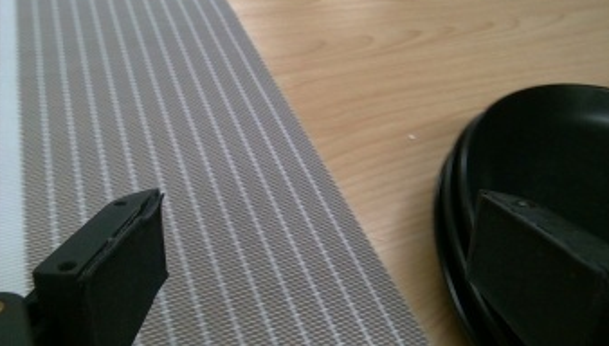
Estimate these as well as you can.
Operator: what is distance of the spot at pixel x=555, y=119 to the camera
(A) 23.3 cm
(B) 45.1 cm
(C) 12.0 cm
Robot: (A)
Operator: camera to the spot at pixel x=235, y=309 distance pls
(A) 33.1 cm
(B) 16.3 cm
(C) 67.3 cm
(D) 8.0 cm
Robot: (B)
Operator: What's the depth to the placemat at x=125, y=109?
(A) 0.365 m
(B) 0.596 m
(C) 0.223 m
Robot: (C)
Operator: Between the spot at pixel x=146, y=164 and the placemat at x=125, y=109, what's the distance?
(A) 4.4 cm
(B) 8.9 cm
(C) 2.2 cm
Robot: (A)
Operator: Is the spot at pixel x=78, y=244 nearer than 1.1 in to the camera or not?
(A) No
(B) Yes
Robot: (A)
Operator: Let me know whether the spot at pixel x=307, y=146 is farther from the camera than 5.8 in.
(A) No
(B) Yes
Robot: (B)
